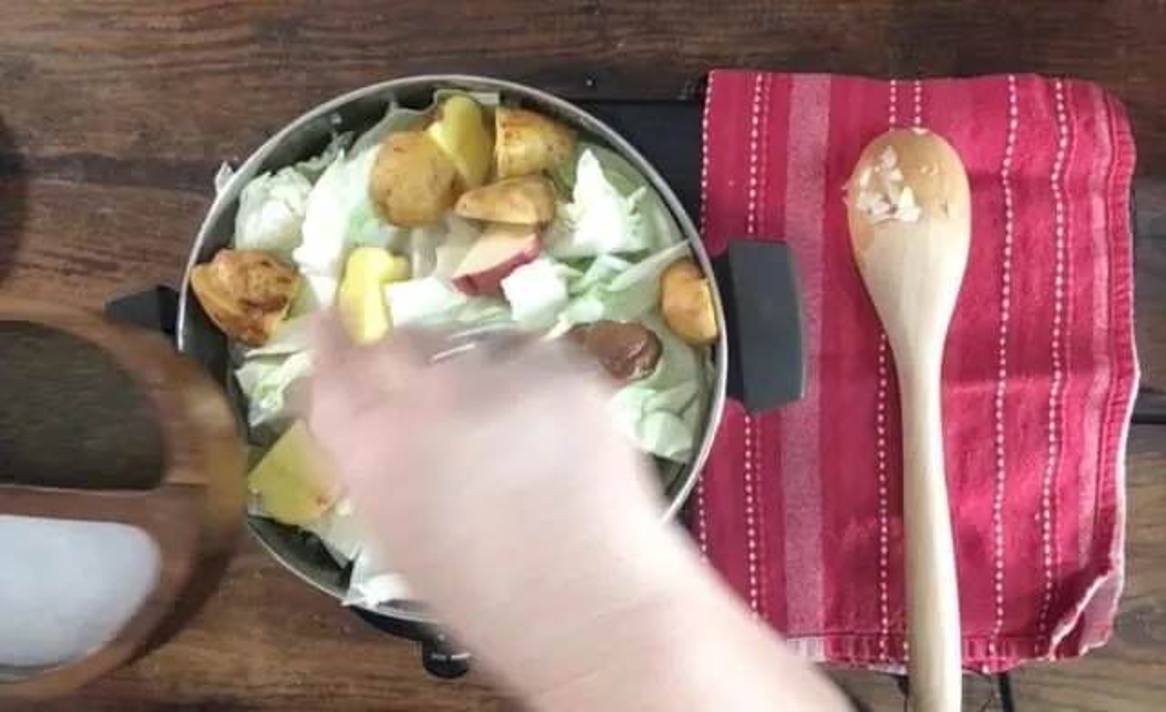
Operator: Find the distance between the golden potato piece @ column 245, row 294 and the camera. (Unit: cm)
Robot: 122 centimeters or so.
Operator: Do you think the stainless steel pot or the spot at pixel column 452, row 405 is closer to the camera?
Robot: The spot at pixel column 452, row 405 is closer to the camera.
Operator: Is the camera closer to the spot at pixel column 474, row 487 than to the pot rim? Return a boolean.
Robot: true
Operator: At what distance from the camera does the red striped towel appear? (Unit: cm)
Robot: Looks like 128 centimeters.
